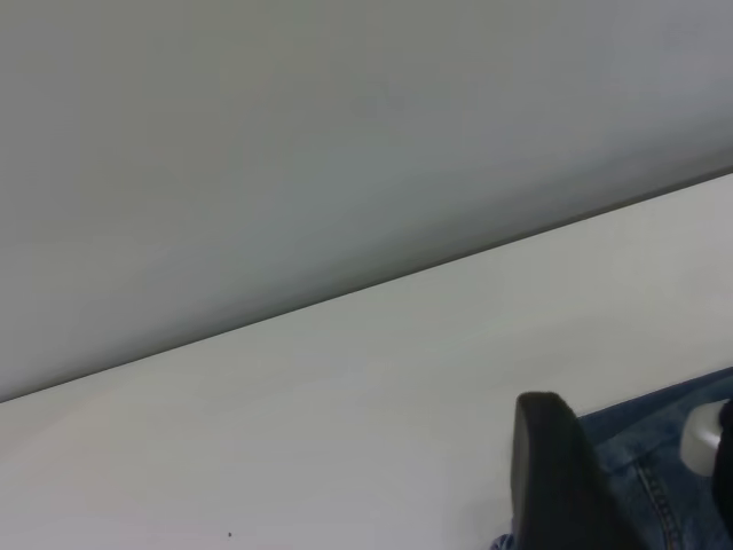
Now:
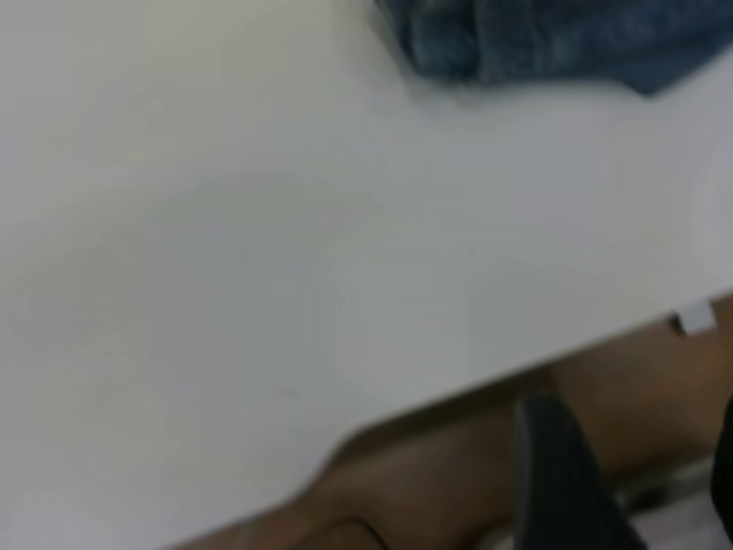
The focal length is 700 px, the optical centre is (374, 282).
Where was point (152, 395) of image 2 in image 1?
out of view
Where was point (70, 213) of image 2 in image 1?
out of view
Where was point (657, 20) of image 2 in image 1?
out of view
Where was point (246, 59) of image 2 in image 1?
out of view
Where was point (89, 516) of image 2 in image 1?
out of view
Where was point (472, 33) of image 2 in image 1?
out of view
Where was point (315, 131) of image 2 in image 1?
out of view
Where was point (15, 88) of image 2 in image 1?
out of view
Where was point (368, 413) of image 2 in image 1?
out of view
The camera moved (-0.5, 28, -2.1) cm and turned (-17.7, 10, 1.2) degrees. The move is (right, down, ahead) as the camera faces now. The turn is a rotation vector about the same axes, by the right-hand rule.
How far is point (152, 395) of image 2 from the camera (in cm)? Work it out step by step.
In image 1: out of view, so can't triangulate
Depth ≈ 47.4 cm
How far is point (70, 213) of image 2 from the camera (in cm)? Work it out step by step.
In image 1: out of view, so can't triangulate
Depth ≈ 48.7 cm
